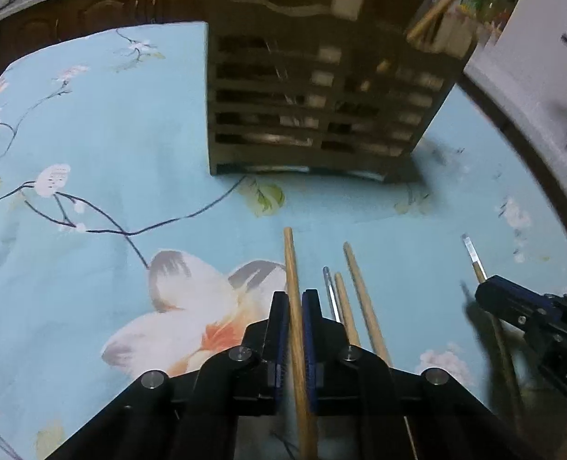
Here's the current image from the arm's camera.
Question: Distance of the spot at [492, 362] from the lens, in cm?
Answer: Around 14.4cm.

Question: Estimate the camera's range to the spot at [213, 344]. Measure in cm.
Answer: Roughly 12.9cm.

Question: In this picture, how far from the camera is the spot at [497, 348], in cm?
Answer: The camera is 15.0cm from the spot at [497, 348].

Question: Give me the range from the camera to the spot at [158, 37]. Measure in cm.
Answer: That's 30.2cm.

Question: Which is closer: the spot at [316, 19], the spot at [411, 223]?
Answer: That would be the spot at [316, 19].

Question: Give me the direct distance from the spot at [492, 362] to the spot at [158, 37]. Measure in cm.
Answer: Around 50.5cm.

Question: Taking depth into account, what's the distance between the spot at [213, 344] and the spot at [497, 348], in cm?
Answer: Around 19.1cm.

